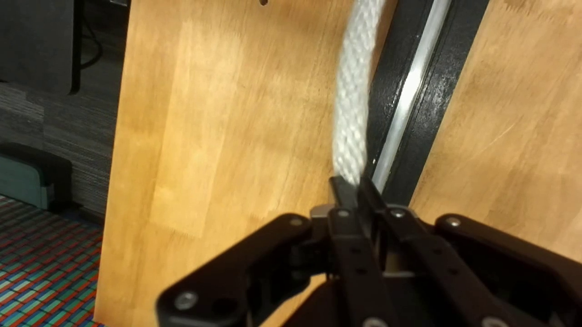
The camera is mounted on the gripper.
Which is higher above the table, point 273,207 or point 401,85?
point 401,85

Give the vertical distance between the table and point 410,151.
about 5.7 centimetres

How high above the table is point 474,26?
about 5.6 centimetres

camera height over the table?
about 37.0 centimetres

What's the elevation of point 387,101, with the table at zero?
about 5.8 centimetres

